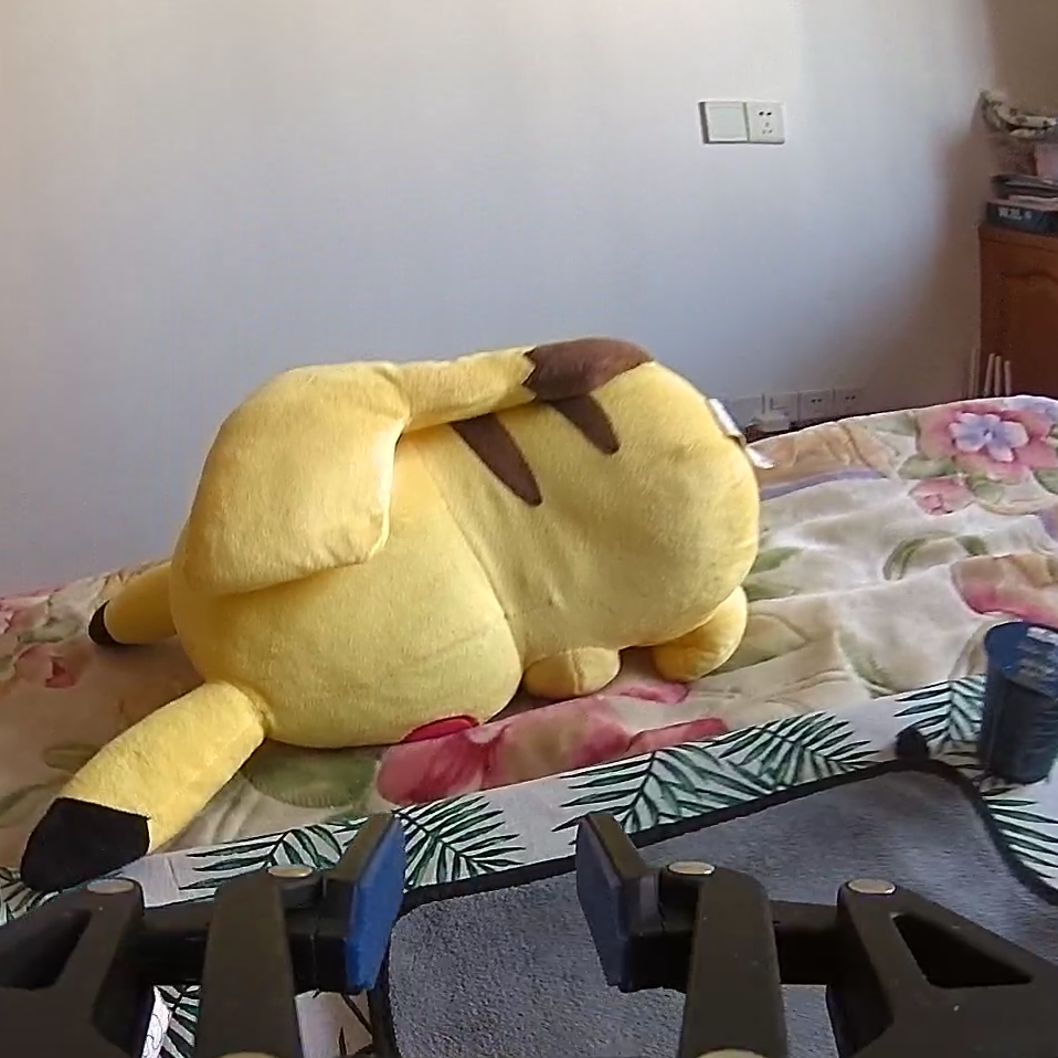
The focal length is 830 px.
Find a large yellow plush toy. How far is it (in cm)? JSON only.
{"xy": [399, 542], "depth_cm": 46.7}
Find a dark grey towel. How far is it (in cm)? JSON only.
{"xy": [490, 976], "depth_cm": 31.5}
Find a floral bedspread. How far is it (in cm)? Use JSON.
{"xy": [908, 528], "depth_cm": 67.4}
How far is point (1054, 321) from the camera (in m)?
1.292
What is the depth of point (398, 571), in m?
0.466
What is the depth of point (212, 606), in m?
0.454
